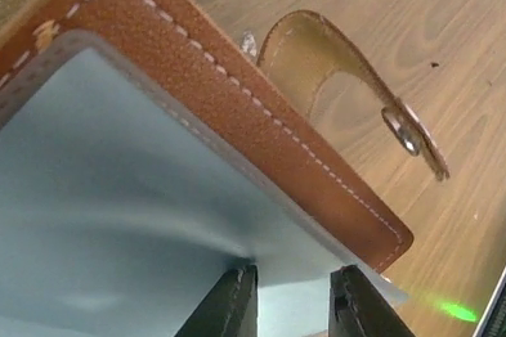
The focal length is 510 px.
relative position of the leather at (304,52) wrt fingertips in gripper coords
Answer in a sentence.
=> To land the fingertips on the leather at (304,52), translate the gripper 0.1 inches to the right, 1.0 inches up and 2.7 inches forward.
